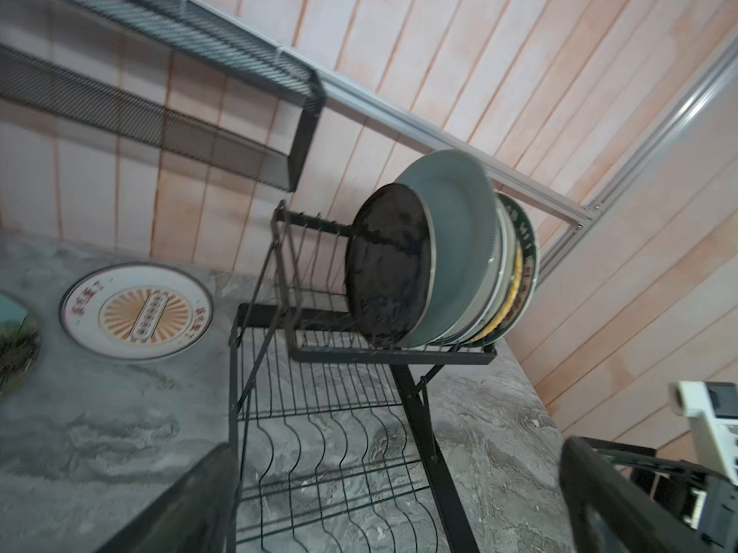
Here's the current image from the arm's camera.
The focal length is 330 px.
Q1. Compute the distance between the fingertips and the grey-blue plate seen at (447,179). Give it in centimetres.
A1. 33.1

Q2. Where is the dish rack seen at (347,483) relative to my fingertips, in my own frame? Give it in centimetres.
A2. left: 6.8, down: 36.8 and forward: 22.6

